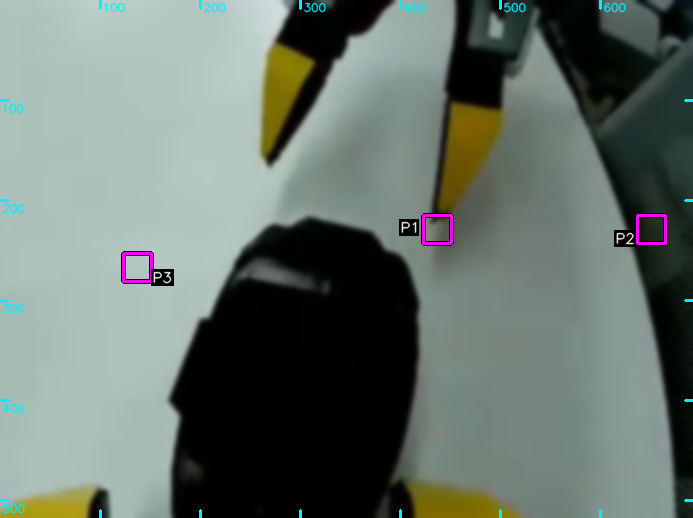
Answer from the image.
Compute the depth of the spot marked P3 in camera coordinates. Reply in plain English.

In camera coordinates, the spot marked P3 has a depth of 7.6 inches.

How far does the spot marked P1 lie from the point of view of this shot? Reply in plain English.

From where the picture was taken, the spot marked P1 is about 9.5 inches away.

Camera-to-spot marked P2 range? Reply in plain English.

Seen from the camera, the spot marked P2 lies at a depth of 11.3 inches.

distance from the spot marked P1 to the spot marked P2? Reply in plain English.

A string stretched from the spot marked P1 to the spot marked P2 would measure 6.5 inches.

